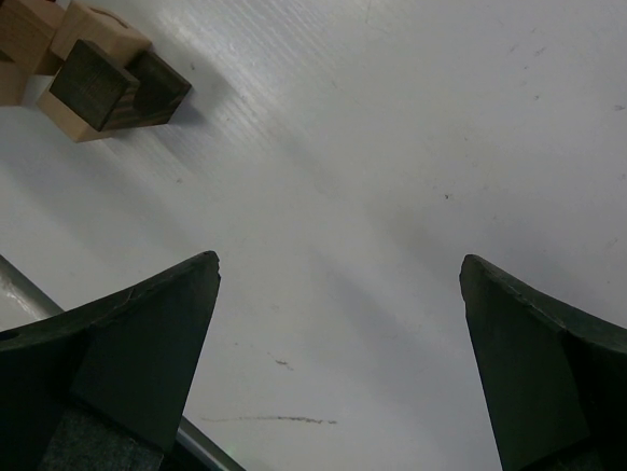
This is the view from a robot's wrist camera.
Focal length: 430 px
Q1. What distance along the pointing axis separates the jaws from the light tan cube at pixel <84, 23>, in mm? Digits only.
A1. 126

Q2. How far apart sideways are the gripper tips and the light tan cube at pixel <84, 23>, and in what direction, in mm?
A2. left: 132

